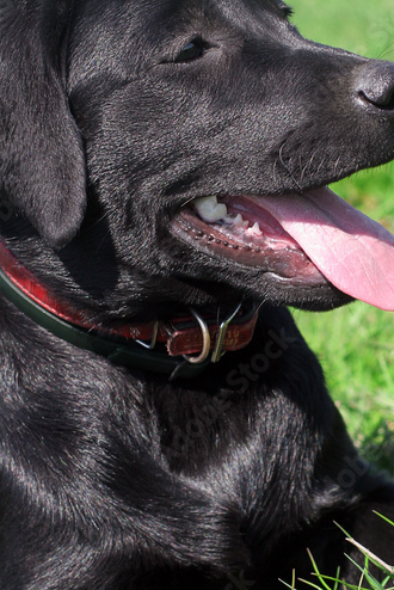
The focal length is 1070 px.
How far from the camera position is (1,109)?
2228mm

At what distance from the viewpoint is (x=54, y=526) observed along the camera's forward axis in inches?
89.9

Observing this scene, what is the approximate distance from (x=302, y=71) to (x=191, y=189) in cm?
36

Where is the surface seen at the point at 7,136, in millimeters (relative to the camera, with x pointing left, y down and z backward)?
(389, -327, -2218)

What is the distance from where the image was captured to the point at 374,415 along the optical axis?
3.19m

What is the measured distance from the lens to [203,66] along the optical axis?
2.36 m

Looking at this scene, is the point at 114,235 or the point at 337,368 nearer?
the point at 114,235

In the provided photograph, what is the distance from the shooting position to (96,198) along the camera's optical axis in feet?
7.74

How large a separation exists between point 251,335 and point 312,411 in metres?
0.23

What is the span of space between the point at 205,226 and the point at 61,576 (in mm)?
793

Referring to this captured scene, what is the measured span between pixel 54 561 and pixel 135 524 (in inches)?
7.1

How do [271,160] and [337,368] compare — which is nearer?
[271,160]

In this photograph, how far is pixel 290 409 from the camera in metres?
2.44

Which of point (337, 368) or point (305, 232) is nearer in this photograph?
point (305, 232)

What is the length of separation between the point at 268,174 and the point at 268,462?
64 cm

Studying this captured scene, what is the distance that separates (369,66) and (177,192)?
499mm

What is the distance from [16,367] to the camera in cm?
239

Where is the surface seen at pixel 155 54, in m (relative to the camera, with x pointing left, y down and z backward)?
(0.09, -0.53, -2.35)

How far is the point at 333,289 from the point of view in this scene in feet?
7.27

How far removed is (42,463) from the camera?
2.32 meters

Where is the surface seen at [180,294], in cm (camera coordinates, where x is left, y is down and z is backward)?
(4, 0, -239)
